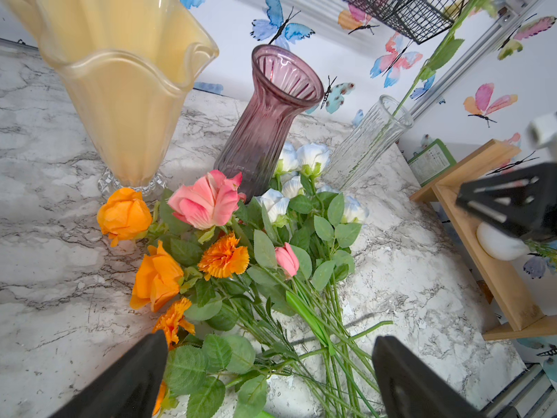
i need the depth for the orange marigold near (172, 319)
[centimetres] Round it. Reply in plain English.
Along the camera's viewing axis, the orange marigold near (172, 319) is 24 centimetres out.

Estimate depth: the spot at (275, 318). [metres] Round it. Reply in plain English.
The distance between the lens and the spot at (275, 318) is 0.35 metres.

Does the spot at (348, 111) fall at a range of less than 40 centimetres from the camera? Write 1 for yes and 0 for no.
0

